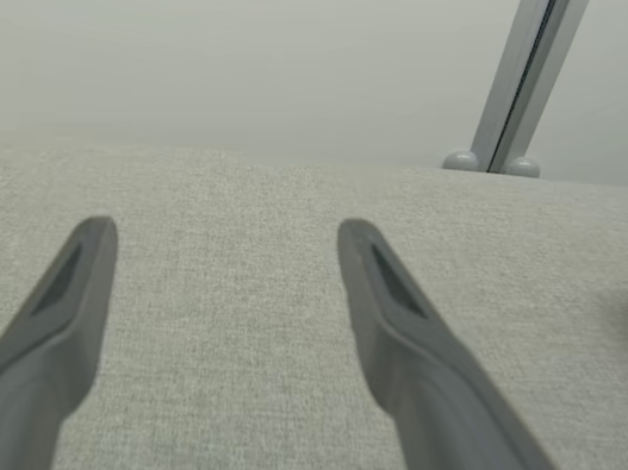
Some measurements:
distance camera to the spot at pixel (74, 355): 8 cm
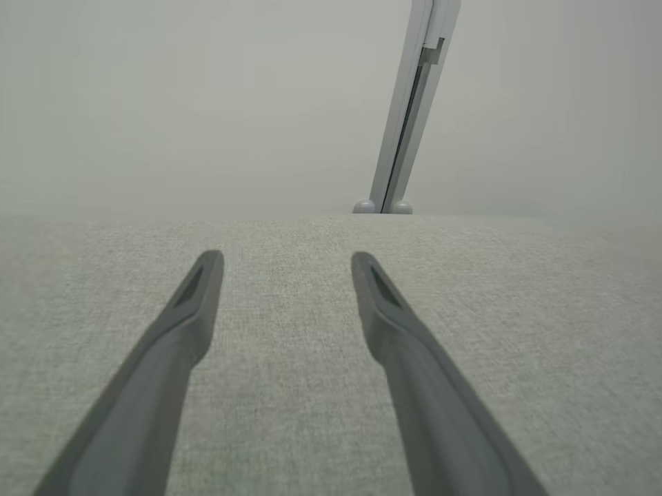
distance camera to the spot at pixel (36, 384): 12 cm
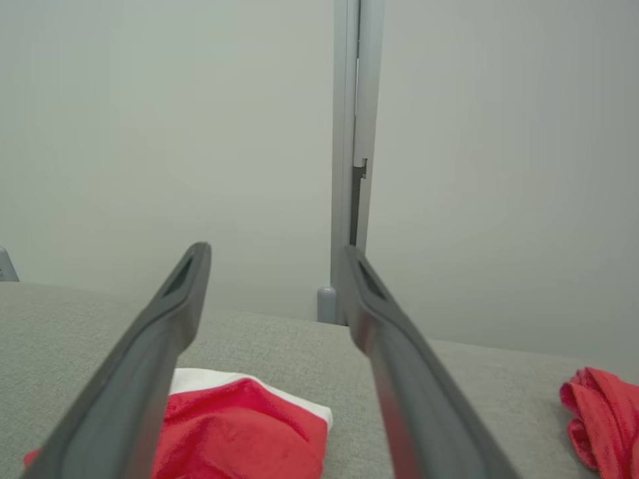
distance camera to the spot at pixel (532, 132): 48 cm
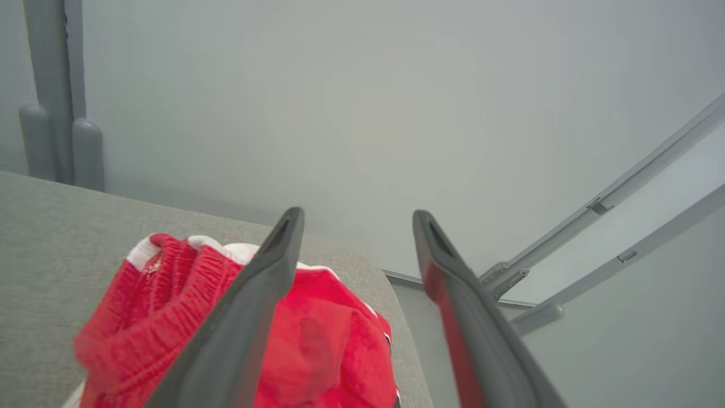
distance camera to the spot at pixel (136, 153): 44 cm
